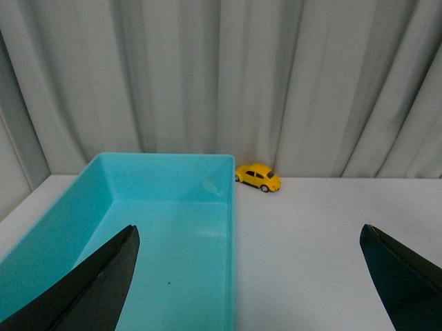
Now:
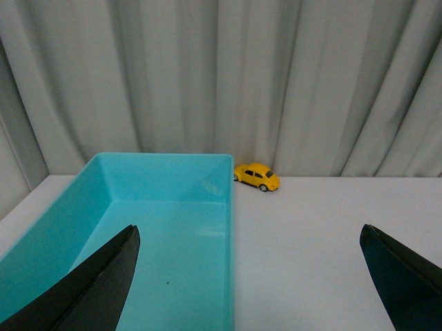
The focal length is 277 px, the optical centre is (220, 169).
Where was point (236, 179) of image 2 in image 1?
[237, 180]
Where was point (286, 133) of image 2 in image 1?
[287, 134]
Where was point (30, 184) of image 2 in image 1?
[31, 184]
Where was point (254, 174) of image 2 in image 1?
[255, 175]
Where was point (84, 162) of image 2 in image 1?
[86, 162]
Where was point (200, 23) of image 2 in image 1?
[202, 23]
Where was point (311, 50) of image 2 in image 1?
[312, 51]
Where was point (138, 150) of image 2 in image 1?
[139, 150]
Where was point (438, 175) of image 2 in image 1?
[439, 176]
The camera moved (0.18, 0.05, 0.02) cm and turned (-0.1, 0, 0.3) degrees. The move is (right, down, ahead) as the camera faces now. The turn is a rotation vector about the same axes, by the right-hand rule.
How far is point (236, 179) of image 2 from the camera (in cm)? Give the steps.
Match in image 1: (237, 180)
Lens distortion: small
With the camera's turn undone = (237, 180) rotated by (0.1, 0, -0.3) degrees = (237, 179)
Shift in x = 237 - 236 = 1 px, too small to triangulate
Estimated depth ≈ 59.2 cm
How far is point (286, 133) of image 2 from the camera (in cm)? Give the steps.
Match in image 1: (287, 134)
Lens distortion: small
With the camera's turn undone = (287, 134) rotated by (0.1, 0, -0.3) degrees = (287, 133)
Shift in x = 287 - 286 = 1 px, too small to triangulate
Estimated depth ≈ 54.3 cm
